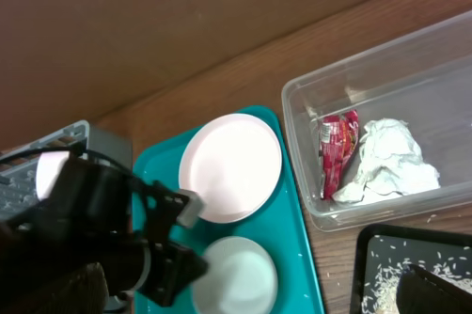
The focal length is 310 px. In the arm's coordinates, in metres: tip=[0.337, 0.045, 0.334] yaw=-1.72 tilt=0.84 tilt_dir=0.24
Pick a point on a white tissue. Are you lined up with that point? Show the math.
White tissue: at (394, 175)
Going straight down, the gripper lands at: (353, 275)
Error right in the image ≈ 0.064 m
Error up in the image ≈ 0.121 m
Image right, in the arm's axes = (cos(yaw), sin(yaw)) = (cos(-1.72), sin(-1.72)) = (-0.149, -0.989)
Image up, in the arm's axes = (-sin(yaw), cos(yaw)) = (0.989, -0.149)
Move = error right × image right + error up × image up = 0.064 × (-0.149, -0.989) + 0.121 × (0.989, -0.149) = (0.110, -0.081) m
Target = tip + move = (0.337, 0.045) + (0.110, -0.081) = (0.447, -0.036) m
Distance to move = √(0.110² + (-0.081)²) = 0.137 m
Lined up (within 0.02 m)? 0.137 ≥ 0.02, so no
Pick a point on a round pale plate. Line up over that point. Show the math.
Round pale plate: at (230, 164)
Going straight down, the gripper lands at: (353, 275)
Error right in the image ≈ -0.181 m
Error up in the image ≈ 0.175 m
Image right, in the arm's axes = (cos(yaw), sin(yaw)) = (cos(-1.72), sin(-1.72)) = (-0.149, -0.989)
Image up, in the arm's axes = (-sin(yaw), cos(yaw)) = (0.989, -0.149)
Move = error right × image right + error up × image up = -0.181 × (-0.149, -0.989) + 0.175 × (0.989, -0.149) = (0.200, 0.153) m
Target = tip + move = (0.337, 0.045) + (0.200, 0.153) = (0.537, 0.198) m
Distance to move = √(0.200² + 0.153²) = 0.252 m
Lined up before moving (within 0.02 m)? 0.252 ≥ 0.02, so no
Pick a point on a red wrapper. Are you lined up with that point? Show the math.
Red wrapper: at (339, 127)
Going straight down, the gripper lands at: (353, 275)
Error right in the image ≈ 0.002 m
Error up in the image ≈ 0.204 m
Image right, in the arm's axes = (cos(yaw), sin(yaw)) = (cos(-1.72), sin(-1.72)) = (-0.149, -0.989)
Image up, in the arm's axes = (-sin(yaw), cos(yaw)) = (0.989, -0.149)
Move = error right × image right + error up × image up = 0.002 × (-0.149, -0.989) + 0.204 × (0.989, -0.149) = (0.201, -0.032) m
Target = tip + move = (0.337, 0.045) + (0.201, -0.032) = (0.538, 0.013) m
Distance to move = √(0.201² + (-0.032)²) = 0.204 m
Lined up (within 0.02 m)? 0.204 ≥ 0.02, so no
